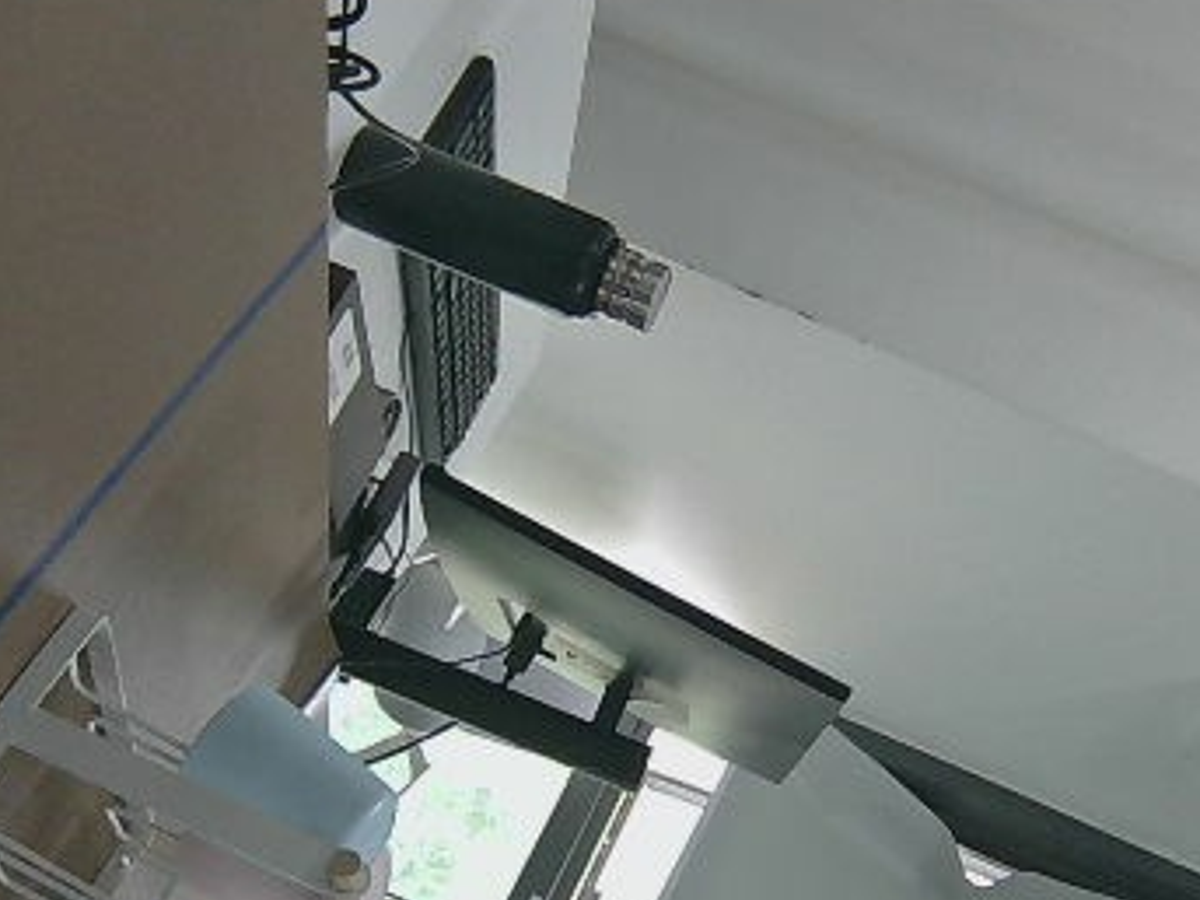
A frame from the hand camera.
Query: In comparison with the keyboard at pixel (449, 309), is the dark monitor positioned left or right in the photo? Format: JSON
Result: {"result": "right"}
Query: To put the dark monitor where the light blue cup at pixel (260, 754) is, should it go right or left in the photo? Format: JSON
Result: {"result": "left"}
Query: If the robot picked up the keyboard at pixel (449, 309), which way would it have to carry it in the image to reach the dark monitor, down or up? Format: JSON
Result: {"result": "down"}
Query: To be at the dark monitor, must the light blue cup go farther from the camera or closer to it? Format: JSON
Result: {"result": "farther"}
Query: Against the light blue cup, is the keyboard at pixel (449, 309) down or up in the picture? Format: JSON
Result: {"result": "up"}
Query: Suppose the keyboard at pixel (449, 309) doesn't move. Would the light blue cup have to travel farther from the camera or closer to the camera to reach it? Format: JSON
Result: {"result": "farther"}
